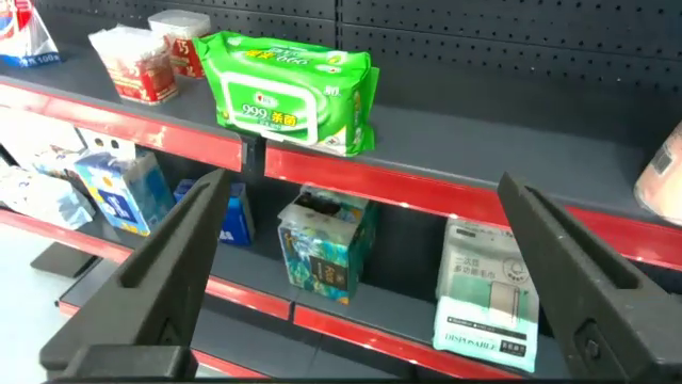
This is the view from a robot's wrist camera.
Comparing closeness to the camera, which of these claims is accurate: the red edge strip is nearer or the green wipes pack is nearer? The green wipes pack is nearer
If I poke the red edge strip on its right side, will it slide toward the centre of the photo? No
Starting at the camera, which would the arm touch after the shorter straight move, the red edge strip or the green wipes pack? The green wipes pack
After rotating the image 180 degrees, would the red edge strip be shown higher than the green wipes pack? Yes
